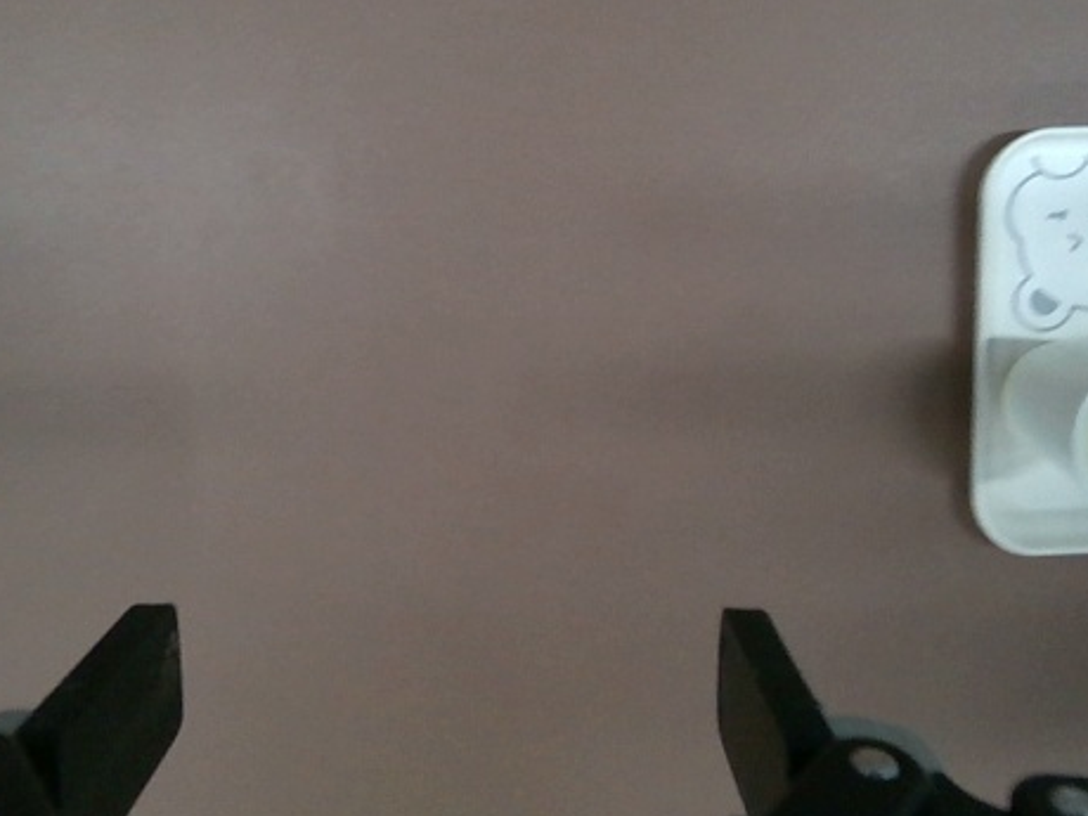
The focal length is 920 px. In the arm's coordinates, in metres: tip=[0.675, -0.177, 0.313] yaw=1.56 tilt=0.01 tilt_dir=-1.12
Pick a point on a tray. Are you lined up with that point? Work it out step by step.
Tray: at (994, 445)
Going straight down, the gripper lands at: (491, 374)
Error right in the image ≈ 0.261 m
Error up in the image ≈ -0.041 m
Image right, in the arm's axes = (cos(yaw), sin(yaw)) = (cos(1.56), sin(1.56)) = (0.011, 1.000)
Image up, in the arm's axes = (-sin(yaw), cos(yaw)) = (-1.000, 0.011)
Move = error right · image right + error up · image up = 0.261 · (0.011, 1.000) + (-0.041) · (-1.000, 0.011) = (0.044, 0.261) m
New position = tip + move = (0.675, -0.177) + (0.044, 0.261) = (0.719, 0.084) m
Distance to move = √(0.044² + 0.261²) = 0.265 m
Lined up (within 0.02 m)? 0.265 ≥ 0.02, so no
